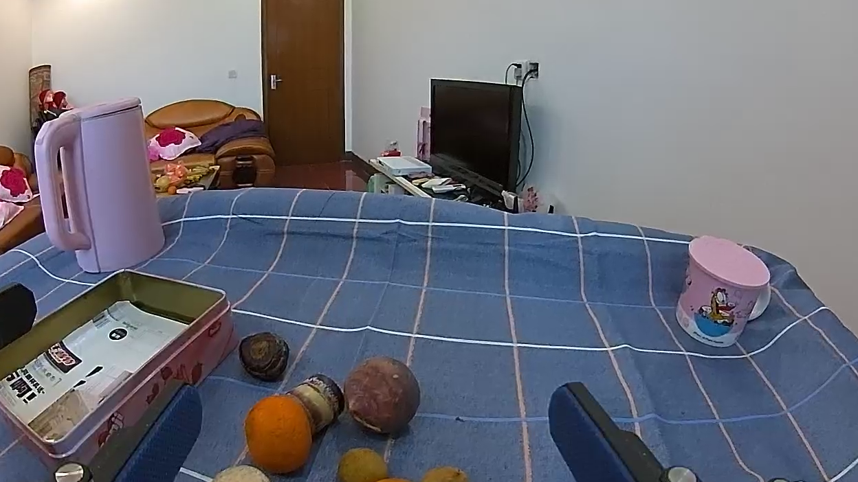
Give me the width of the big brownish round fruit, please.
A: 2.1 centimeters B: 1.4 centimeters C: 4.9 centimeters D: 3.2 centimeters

C

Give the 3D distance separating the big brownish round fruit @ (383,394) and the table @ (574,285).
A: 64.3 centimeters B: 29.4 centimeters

B

